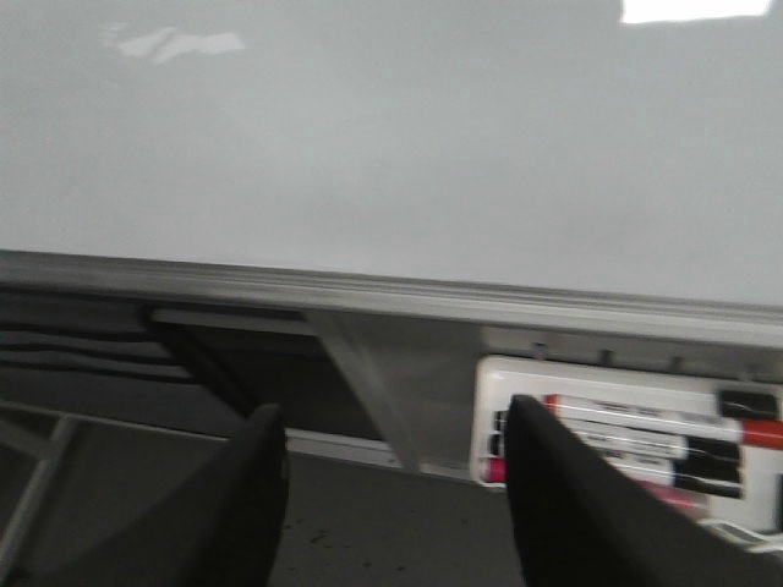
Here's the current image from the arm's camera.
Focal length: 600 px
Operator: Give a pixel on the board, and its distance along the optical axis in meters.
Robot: 392,136, 0.251 m
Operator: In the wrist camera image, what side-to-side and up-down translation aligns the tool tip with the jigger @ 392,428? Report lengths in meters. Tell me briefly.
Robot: I can't spot any jigger.
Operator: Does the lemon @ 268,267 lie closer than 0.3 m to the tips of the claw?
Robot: The camera can't see the lemon from here.
